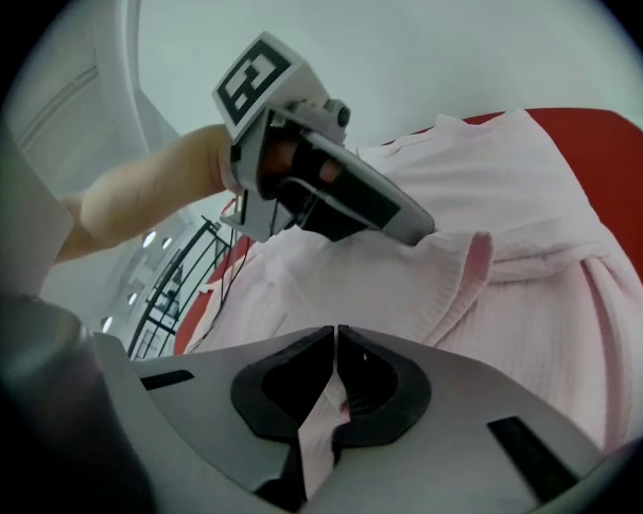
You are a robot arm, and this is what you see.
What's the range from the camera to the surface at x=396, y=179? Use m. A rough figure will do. 0.18 meters, roughly.
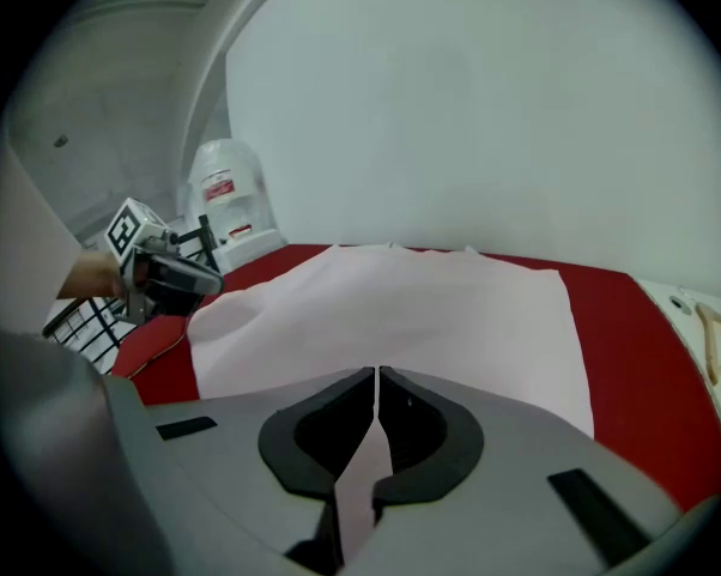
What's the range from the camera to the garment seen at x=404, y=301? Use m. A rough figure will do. 0.26 meters, roughly.
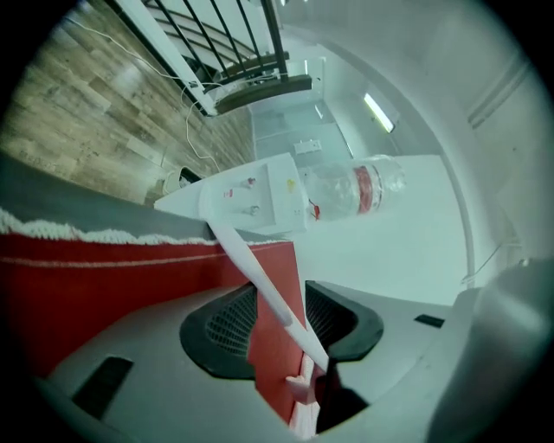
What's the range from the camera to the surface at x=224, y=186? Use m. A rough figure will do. 0.51 meters, roughly.
